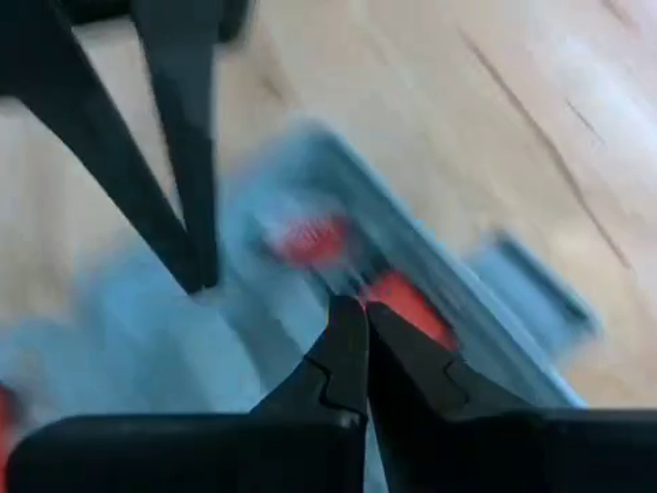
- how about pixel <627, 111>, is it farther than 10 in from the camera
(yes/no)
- No
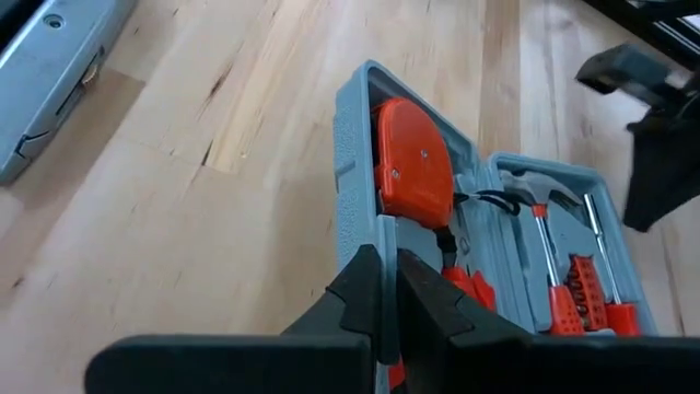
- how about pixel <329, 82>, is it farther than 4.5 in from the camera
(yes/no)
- Yes
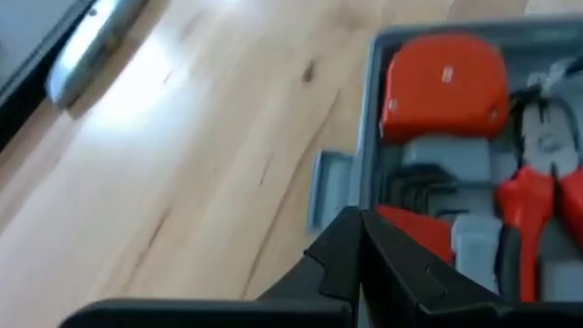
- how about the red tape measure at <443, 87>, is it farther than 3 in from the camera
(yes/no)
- Yes
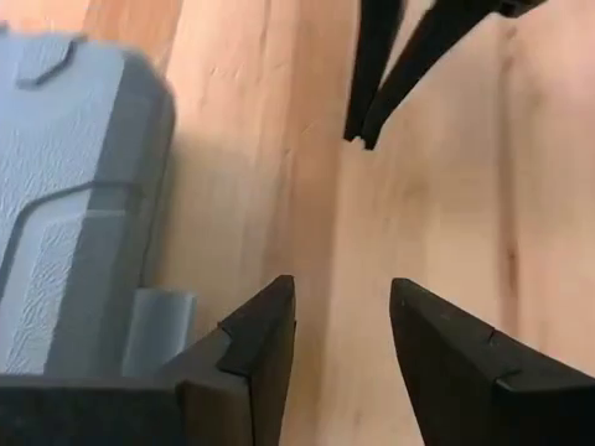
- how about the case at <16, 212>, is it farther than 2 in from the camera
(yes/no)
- Yes
